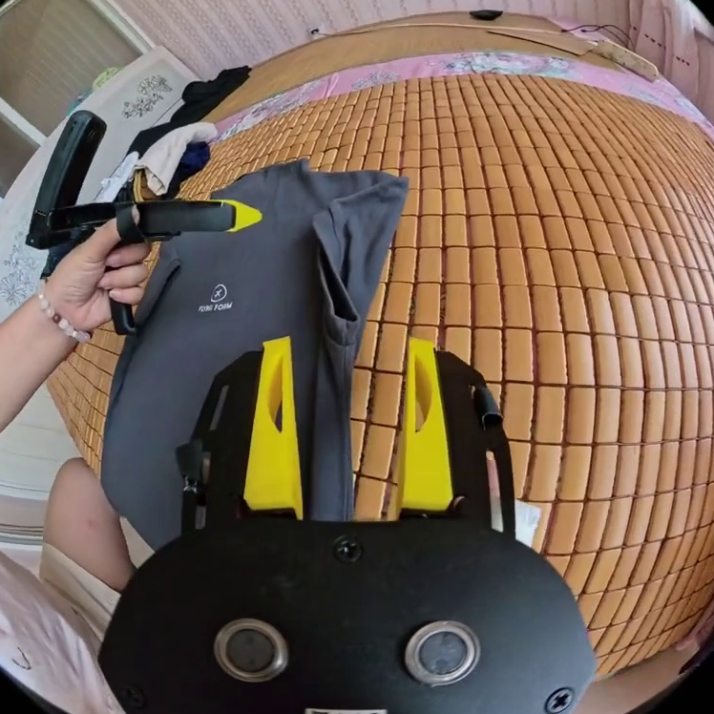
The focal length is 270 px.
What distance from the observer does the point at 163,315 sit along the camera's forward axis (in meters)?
0.304

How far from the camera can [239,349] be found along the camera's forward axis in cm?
23.9

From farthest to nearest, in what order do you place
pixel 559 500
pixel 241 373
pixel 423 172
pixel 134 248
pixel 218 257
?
1. pixel 218 257
2. pixel 423 172
3. pixel 134 248
4. pixel 559 500
5. pixel 241 373

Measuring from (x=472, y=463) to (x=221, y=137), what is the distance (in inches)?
31.10

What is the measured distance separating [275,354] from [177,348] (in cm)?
25.0

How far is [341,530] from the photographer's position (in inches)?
1.95

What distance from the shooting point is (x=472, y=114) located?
0.763ft

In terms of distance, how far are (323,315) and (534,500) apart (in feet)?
0.653

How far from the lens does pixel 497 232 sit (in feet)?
0.613

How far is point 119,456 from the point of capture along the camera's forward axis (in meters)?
0.264

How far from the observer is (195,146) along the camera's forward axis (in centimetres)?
42.7

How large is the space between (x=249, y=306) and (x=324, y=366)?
112mm

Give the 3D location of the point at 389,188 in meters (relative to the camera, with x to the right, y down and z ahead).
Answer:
(0.033, -0.160, 0.223)

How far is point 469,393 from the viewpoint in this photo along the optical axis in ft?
0.281

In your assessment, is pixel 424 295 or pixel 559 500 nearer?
pixel 559 500

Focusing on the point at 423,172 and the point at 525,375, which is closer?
the point at 525,375

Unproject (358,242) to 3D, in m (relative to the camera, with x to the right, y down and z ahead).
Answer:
(0.002, -0.100, 0.221)

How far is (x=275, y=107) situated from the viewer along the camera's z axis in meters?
0.433

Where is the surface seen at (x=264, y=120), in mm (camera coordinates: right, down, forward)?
(-198, -510, 417)

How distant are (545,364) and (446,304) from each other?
81mm

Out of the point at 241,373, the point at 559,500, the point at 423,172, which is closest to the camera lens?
the point at 241,373

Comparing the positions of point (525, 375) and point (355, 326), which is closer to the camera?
point (525, 375)

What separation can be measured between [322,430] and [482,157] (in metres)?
0.303
